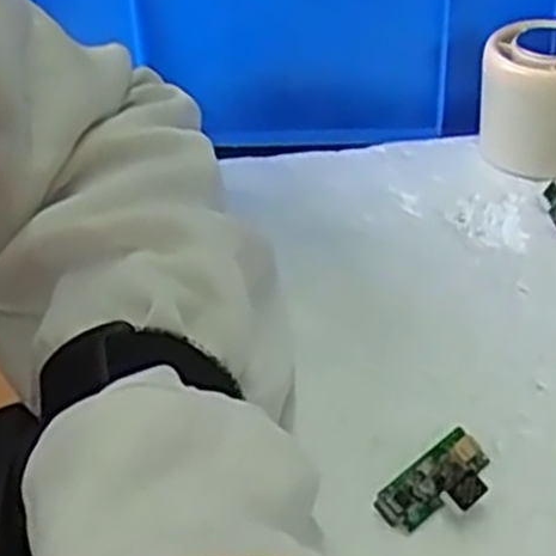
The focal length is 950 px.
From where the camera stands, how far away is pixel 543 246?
387 millimetres

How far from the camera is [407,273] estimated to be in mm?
379

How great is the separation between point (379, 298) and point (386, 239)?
0.042 metres

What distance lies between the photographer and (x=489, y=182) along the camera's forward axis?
425 mm

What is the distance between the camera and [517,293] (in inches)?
14.42

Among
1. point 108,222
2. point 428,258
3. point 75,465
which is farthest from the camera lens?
point 428,258

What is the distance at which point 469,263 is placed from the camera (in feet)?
1.264

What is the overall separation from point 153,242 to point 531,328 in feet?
0.481

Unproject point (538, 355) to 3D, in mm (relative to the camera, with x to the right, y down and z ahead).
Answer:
(92, 27, 333)

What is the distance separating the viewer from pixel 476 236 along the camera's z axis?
401 millimetres

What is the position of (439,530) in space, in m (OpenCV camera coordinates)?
(0.047, 0.073, 0.277)

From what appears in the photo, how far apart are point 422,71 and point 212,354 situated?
25.6cm

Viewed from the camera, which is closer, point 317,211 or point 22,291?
point 22,291

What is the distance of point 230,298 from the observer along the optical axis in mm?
277

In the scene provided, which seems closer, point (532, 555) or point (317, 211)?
point (532, 555)

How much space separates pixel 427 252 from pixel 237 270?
0.129m

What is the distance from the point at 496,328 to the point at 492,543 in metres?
0.096

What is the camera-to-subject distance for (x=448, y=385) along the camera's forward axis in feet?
1.060

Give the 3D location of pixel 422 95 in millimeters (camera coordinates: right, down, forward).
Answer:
(74, -93, 476)

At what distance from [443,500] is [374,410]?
4.2cm

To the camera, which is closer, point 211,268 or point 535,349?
point 211,268

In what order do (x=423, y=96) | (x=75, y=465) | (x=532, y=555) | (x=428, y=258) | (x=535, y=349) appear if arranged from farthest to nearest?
(x=423, y=96) > (x=428, y=258) > (x=535, y=349) > (x=532, y=555) > (x=75, y=465)

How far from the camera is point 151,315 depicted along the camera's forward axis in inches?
10.20
